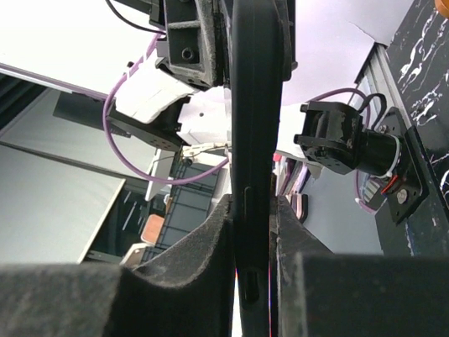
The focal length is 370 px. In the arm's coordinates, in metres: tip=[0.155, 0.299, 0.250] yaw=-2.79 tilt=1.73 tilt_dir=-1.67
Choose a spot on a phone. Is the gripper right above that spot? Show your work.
Phone: pixel (254, 79)
Going straight down, the gripper lands: right of the picture
Error right in the picture ~ 0.054 m (measured in the arm's xy plane; from this camera angle, the point appears left of the landing spot)
Error up in the picture ~ -0.043 m
Picture right, in the arm's axes = (cos(yaw), sin(yaw)) = (cos(-2.79), sin(-2.79)) = (-0.939, -0.344)
Picture up, in the arm's axes = (-sin(yaw), cos(yaw)) = (0.344, -0.939)
Move = error right * picture right + error up * picture up = 0.054 * (-0.939, -0.344) + (-0.043) * (0.344, -0.939) = (-0.065, 0.022) m
Target = tip + move = (0.155, 0.299) + (-0.065, 0.022) = (0.090, 0.321) m
Length of the move = sqrt((-0.065)**2 + 0.022**2) = 0.069 m
Lined up (within 0.02 m)? 0.069 >= 0.02, so no
